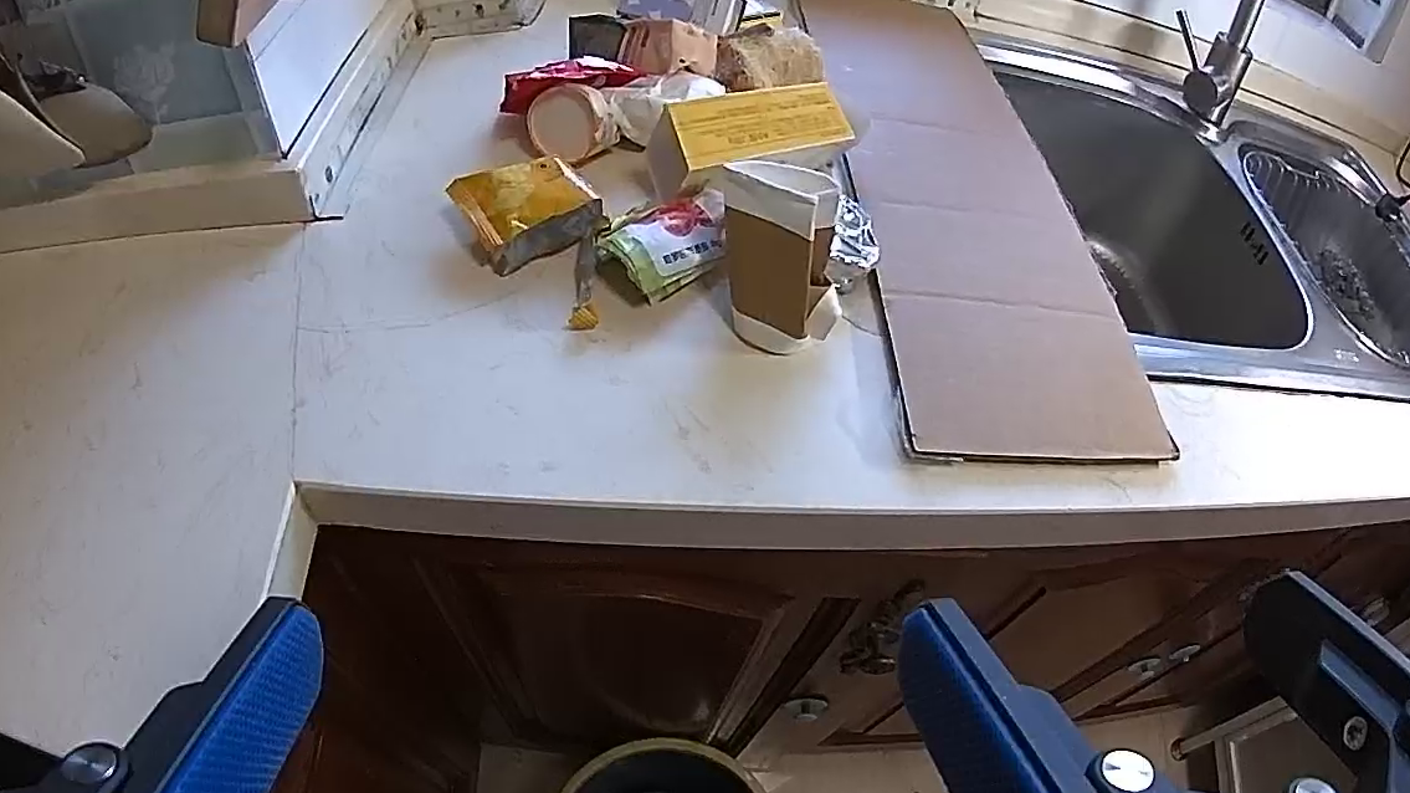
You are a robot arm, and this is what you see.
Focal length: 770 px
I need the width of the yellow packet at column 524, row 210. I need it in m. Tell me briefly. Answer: roughly 0.065m
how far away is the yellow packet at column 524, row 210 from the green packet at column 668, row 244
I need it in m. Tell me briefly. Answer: Roughly 0.080m.
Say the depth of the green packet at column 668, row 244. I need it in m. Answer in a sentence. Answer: I'd say 0.387m.
